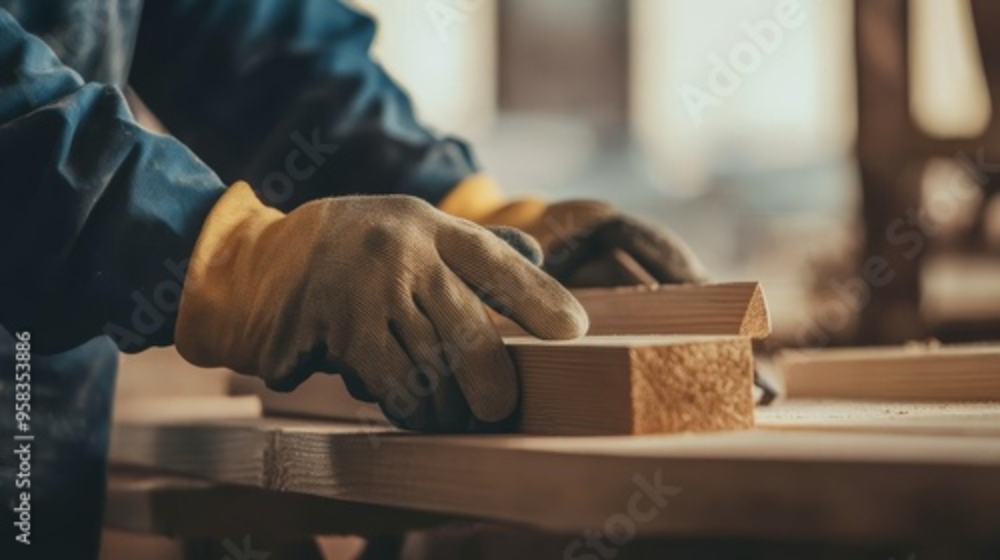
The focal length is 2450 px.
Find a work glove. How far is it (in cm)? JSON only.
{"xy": [367, 303], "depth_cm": 123.3}
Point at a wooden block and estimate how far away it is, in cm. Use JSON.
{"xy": [593, 385], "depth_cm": 124.0}
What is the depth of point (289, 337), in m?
1.258
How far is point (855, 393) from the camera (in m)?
1.518
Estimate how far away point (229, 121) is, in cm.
182.9
